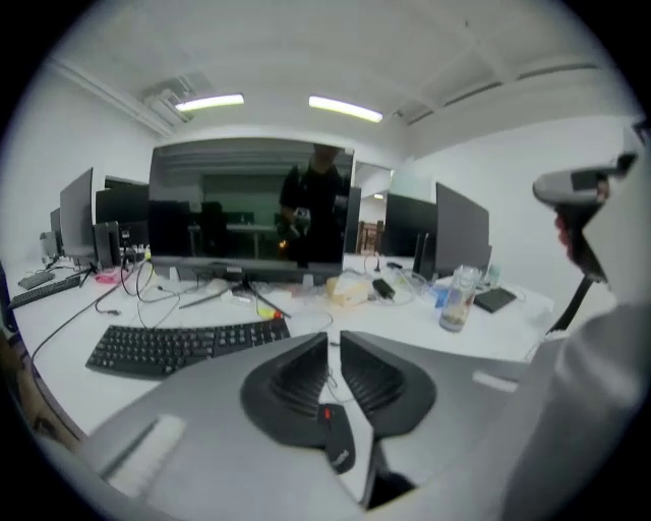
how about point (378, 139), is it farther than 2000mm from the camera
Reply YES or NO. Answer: YES.
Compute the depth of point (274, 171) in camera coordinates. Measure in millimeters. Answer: About 340mm.
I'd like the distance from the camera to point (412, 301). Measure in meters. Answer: About 0.495m.
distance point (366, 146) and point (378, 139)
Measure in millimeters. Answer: About 329mm.
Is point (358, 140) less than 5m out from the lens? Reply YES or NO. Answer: YES.
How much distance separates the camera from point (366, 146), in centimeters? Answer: About 251.1cm.
